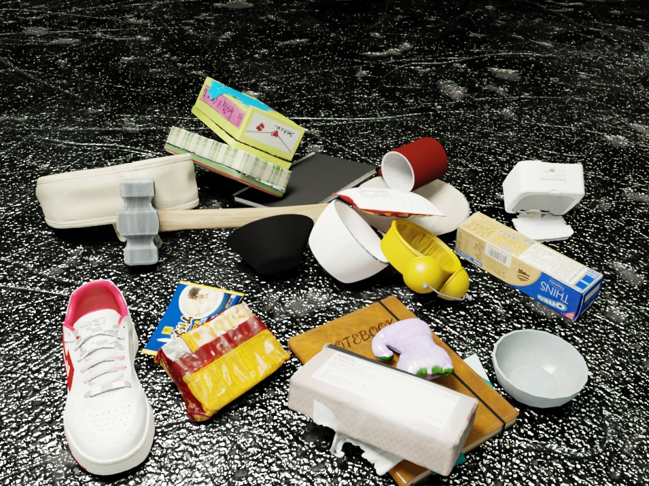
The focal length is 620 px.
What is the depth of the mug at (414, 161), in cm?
103.3
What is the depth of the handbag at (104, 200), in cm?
96.3
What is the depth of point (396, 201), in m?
0.894
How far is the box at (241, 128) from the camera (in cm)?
112.5
